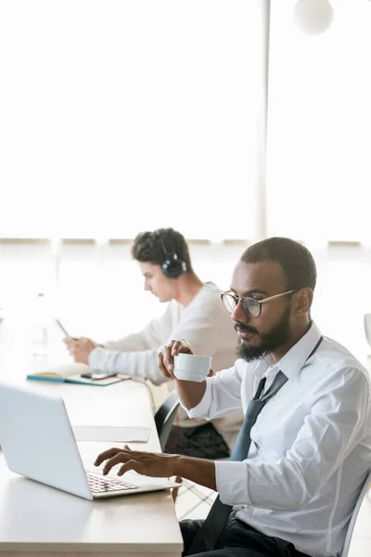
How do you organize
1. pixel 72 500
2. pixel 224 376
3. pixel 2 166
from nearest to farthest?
1. pixel 72 500
2. pixel 224 376
3. pixel 2 166

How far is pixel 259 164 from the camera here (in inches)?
170

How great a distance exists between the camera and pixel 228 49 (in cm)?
419

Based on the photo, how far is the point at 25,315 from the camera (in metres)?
4.05

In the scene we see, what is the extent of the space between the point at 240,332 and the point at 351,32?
3166 mm

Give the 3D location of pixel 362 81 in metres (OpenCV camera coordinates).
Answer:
(1.10, -1.23, 4.30)

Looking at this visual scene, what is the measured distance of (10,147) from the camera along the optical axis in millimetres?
4027

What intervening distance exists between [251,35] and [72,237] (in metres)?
1.63

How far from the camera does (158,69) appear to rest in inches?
162

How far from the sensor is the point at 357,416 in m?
1.39

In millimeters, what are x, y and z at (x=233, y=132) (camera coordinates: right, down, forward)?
(295, -901, 4266)

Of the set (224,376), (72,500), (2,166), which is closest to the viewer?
(72,500)

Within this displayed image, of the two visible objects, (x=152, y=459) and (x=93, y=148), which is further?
(x=93, y=148)

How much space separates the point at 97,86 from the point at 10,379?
6.69 ft

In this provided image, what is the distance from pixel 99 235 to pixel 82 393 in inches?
68.5

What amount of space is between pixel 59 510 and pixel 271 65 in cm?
352

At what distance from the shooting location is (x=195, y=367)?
5.85ft

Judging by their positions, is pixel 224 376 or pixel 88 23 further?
pixel 88 23

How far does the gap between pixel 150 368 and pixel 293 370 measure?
55.1 inches

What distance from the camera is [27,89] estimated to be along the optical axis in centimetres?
402

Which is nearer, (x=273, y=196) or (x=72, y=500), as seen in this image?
(x=72, y=500)

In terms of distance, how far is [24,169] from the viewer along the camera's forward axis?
405 centimetres

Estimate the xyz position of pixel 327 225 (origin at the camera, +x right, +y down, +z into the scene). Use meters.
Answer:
(0.90, -0.34, 4.37)
